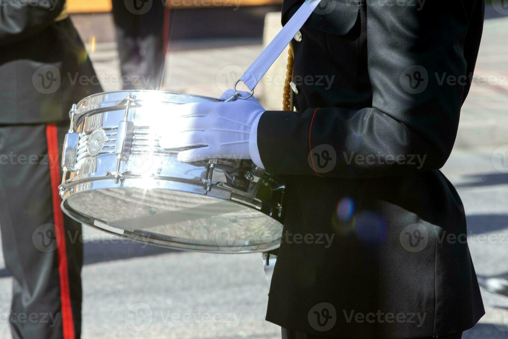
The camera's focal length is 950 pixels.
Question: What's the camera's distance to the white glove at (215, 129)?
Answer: ~1.33 metres

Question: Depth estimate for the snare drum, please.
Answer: ~1.37 metres

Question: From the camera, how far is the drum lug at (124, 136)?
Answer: ~1.40 metres

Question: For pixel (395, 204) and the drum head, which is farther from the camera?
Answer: The drum head

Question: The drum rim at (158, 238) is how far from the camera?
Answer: ~1.65 metres

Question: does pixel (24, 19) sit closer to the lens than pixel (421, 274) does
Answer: No

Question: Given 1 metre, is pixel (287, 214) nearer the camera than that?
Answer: No

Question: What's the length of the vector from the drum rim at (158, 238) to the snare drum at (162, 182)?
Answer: ~0.30 metres

